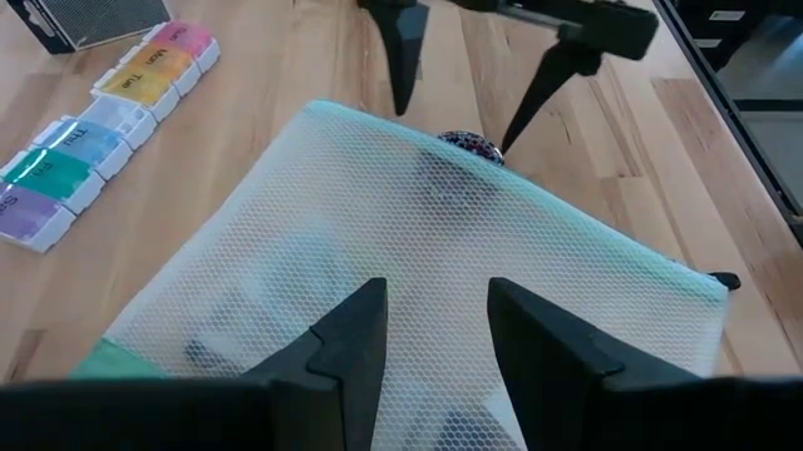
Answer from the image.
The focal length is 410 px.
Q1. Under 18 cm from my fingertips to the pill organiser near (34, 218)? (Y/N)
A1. N.

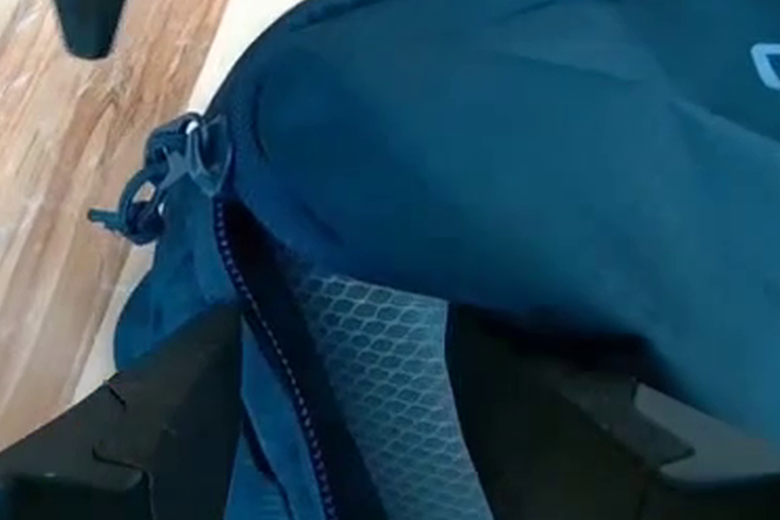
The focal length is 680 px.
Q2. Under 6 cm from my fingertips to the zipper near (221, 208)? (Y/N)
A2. Y.

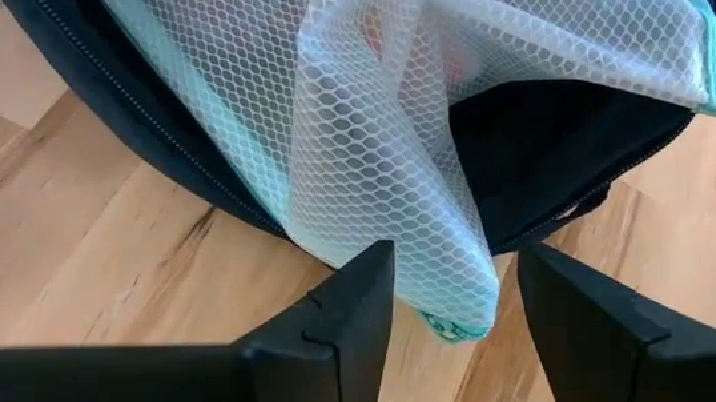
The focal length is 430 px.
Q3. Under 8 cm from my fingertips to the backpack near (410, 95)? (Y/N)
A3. Y.

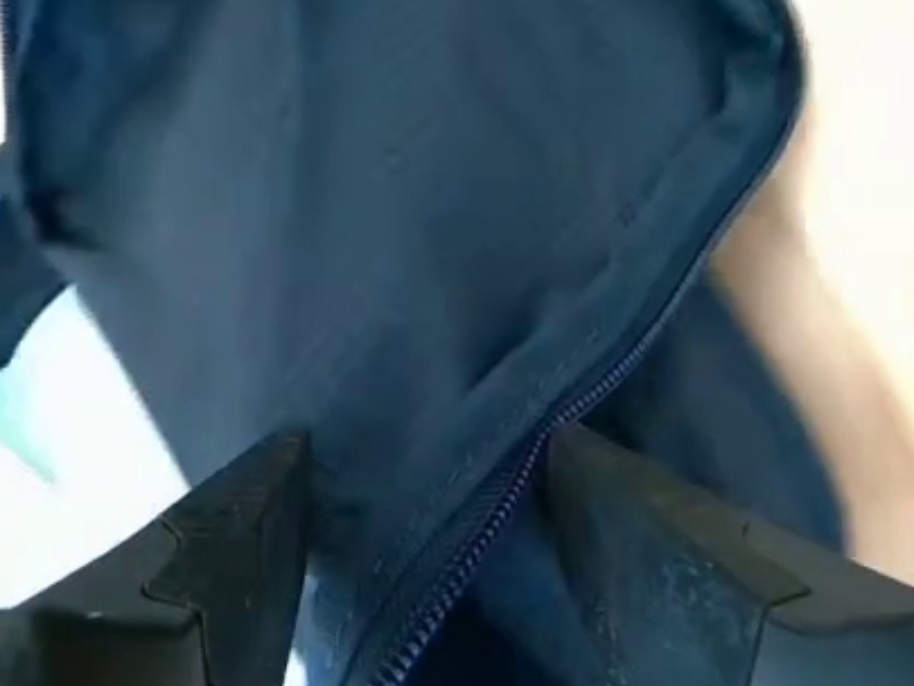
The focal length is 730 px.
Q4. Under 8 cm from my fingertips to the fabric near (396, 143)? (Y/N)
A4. N.

